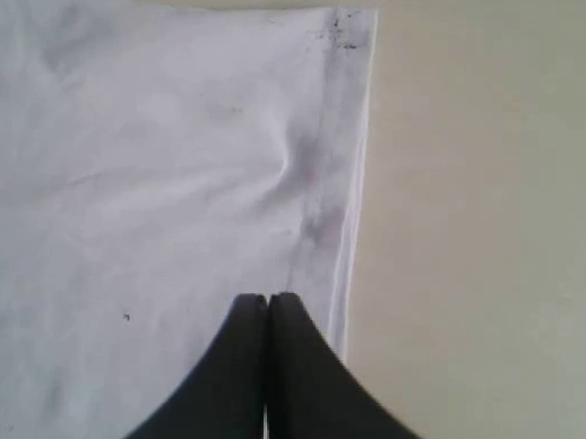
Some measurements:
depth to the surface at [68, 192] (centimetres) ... 25.7
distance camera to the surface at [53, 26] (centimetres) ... 26.6
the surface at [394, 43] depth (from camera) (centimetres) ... 27.8
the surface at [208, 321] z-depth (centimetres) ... 25.5
